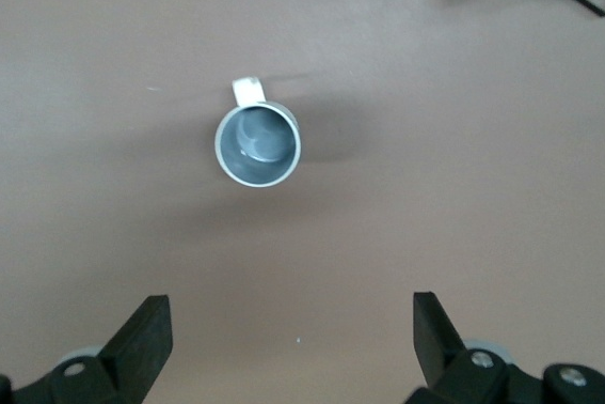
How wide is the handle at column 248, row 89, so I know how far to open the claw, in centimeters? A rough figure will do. 3 cm
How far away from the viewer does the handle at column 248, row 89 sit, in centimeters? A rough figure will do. 44 cm
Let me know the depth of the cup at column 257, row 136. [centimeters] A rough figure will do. 50 cm
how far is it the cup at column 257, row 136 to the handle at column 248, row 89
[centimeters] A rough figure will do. 7 cm
